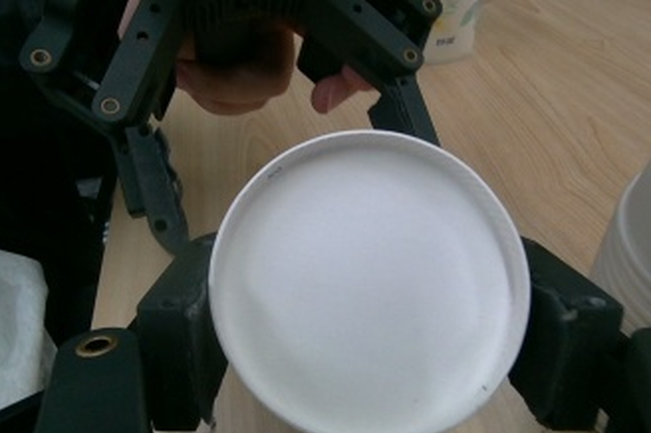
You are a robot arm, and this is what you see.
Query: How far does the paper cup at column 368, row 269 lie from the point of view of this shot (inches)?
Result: Approximately 3.0 in.
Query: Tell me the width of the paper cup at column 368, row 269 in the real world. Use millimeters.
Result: That'd be about 56 mm.
